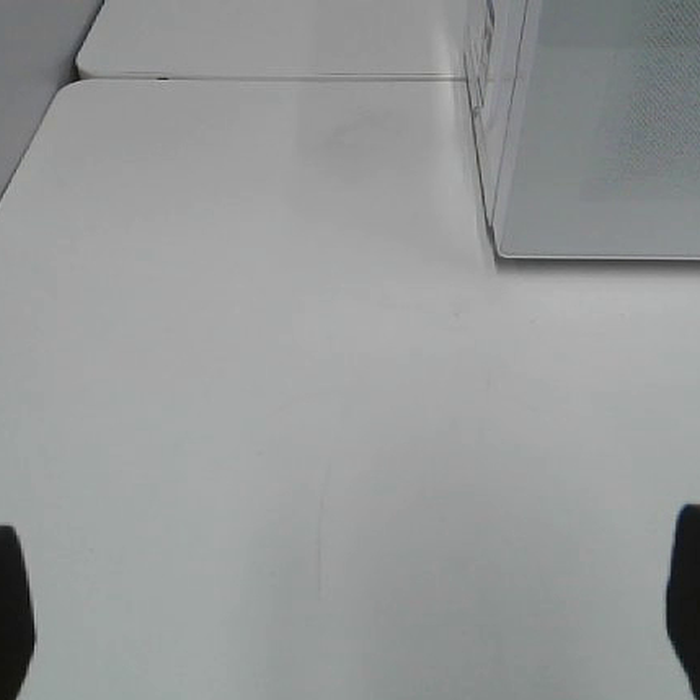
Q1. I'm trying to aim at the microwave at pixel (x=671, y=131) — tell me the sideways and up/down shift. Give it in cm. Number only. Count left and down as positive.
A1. -19, -3

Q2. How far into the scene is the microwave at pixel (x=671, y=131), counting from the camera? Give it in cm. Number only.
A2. 45

